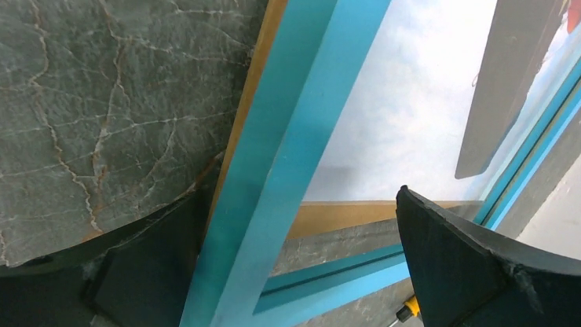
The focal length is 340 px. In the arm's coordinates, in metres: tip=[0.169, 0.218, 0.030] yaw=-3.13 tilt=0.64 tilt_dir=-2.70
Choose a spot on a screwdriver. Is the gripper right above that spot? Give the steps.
Screwdriver: pixel (409, 310)
Spot straight below the gripper: (272, 168)
Offset right in the picture ≈ 0.172 m
Offset up in the picture ≈ -0.292 m
Picture right, in the arm's axes = (cos(yaw), sin(yaw)) = (cos(-3.13), sin(-3.13)) = (-1.000, -0.012)
Picture up, in the arm's axes = (-sin(yaw), cos(yaw)) = (0.012, -1.000)
Move = offset right × picture right + offset up × picture up = 0.172 × (-1.000, -0.012) + (-0.292) × (0.012, -1.000) = (-0.176, 0.290) m
Target = tip + move = (0.169, 0.218) + (-0.176, 0.290) = (-0.007, 0.508) m
Length of the move = √((-0.176)² + 0.290²) = 0.339 m
Lined up (within 0.02 m)? 0.339 ≥ 0.02, so no
